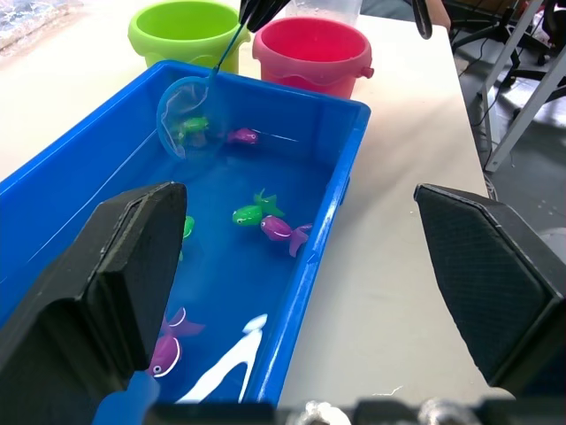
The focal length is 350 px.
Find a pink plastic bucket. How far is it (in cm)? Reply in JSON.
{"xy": [319, 49], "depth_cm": 36.1}
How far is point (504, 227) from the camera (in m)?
0.066
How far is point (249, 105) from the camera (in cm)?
28.8
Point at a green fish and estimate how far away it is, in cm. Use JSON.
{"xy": [248, 216], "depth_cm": 24.6}
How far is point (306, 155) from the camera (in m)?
0.301
